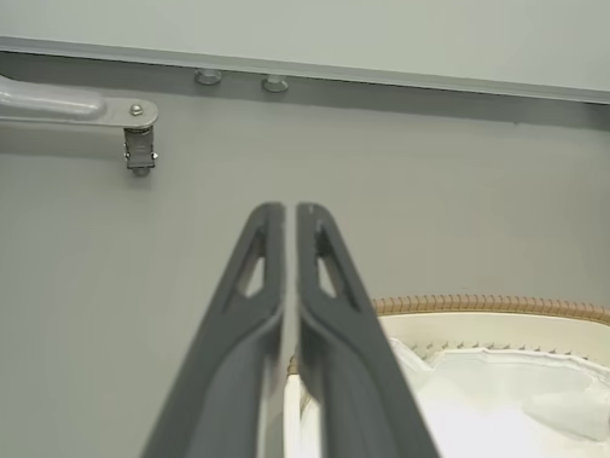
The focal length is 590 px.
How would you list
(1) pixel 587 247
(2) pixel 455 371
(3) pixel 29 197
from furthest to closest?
(1) pixel 587 247 → (3) pixel 29 197 → (2) pixel 455 371

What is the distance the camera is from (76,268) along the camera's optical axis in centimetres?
58.8

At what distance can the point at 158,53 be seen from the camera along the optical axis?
714 millimetres

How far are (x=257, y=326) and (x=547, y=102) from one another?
3.007ft

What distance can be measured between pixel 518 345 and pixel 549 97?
453 mm

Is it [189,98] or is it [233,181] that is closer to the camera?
[233,181]

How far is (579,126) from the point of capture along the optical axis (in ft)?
2.83

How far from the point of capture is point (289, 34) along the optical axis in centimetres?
70.4

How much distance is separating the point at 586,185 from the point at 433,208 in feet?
0.74

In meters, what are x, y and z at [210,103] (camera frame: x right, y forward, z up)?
(-0.124, 0.780, 0.169)

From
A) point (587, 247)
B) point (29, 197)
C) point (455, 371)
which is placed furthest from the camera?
point (587, 247)

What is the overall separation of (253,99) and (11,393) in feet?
1.55

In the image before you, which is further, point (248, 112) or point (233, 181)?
point (248, 112)

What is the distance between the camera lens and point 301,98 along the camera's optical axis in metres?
0.81

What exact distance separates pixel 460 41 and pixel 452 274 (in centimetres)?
29.2

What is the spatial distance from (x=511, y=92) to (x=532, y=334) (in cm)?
42.7

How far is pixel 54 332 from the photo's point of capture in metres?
0.54

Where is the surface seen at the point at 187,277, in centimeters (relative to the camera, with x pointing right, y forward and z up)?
(-11.8, 60.0, -4.9)

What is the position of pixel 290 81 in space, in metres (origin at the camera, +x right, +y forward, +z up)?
(-0.019, 0.839, 0.212)

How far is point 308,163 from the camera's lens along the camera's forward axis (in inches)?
28.83

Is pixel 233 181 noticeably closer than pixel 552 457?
No

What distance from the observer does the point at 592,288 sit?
673 mm

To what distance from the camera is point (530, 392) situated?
1.654 ft
